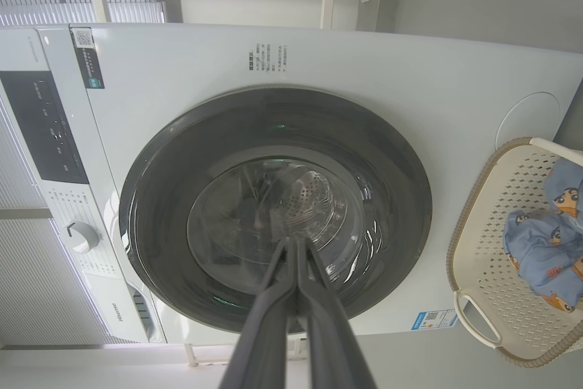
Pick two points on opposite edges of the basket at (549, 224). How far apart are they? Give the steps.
True size: about 26.4 cm
Opposite edges: (549, 142), (549, 361)
Size in the image = 361 - 142 = 219 px
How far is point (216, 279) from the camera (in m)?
0.526
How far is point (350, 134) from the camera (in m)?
0.355
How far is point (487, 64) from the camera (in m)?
0.365
